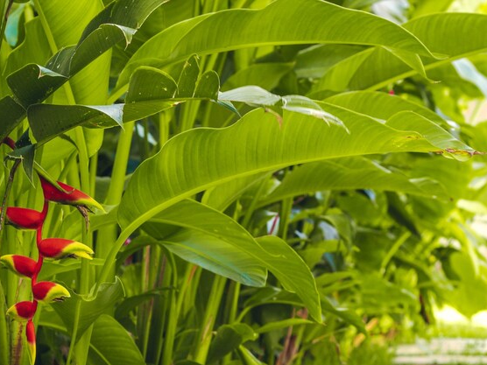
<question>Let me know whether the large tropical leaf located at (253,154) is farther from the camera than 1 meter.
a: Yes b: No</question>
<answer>a</answer>
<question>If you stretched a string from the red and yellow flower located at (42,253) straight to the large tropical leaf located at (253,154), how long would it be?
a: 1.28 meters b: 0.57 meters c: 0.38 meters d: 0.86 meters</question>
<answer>c</answer>
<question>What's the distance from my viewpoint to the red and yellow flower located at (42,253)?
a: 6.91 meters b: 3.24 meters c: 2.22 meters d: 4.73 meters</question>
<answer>c</answer>
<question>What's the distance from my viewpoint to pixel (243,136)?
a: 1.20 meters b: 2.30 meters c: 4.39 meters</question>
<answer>b</answer>
